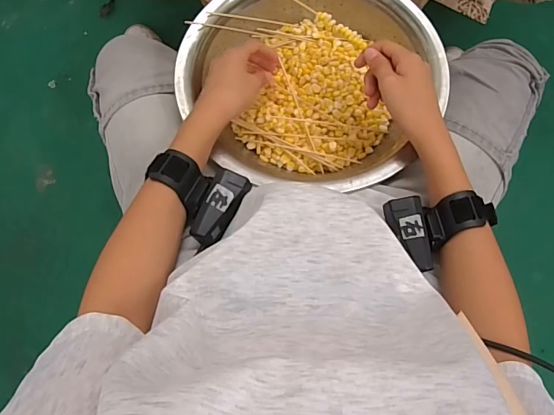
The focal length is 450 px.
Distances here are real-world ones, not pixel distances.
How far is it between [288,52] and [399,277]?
13.75 inches

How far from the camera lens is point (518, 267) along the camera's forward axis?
975 millimetres

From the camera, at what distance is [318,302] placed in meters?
0.329

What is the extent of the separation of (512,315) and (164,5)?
115.2 cm

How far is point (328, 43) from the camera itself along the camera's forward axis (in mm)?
556

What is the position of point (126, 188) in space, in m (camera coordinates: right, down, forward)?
(-0.172, -0.025, 0.494)

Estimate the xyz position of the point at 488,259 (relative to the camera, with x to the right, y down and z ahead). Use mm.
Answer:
(180, 41, 353)

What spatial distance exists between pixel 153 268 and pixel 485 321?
27.7 cm

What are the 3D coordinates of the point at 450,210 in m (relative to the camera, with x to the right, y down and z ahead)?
(0.153, 0.000, 0.378)

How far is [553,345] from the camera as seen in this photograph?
92.8 centimetres

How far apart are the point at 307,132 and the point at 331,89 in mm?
63

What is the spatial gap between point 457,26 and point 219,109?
986mm

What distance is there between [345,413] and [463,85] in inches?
17.32

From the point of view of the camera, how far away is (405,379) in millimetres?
210

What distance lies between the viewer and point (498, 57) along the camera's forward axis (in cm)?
53.3

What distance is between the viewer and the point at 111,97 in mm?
555

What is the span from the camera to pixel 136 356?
0.792 ft

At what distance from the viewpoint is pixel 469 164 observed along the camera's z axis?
17.77 inches
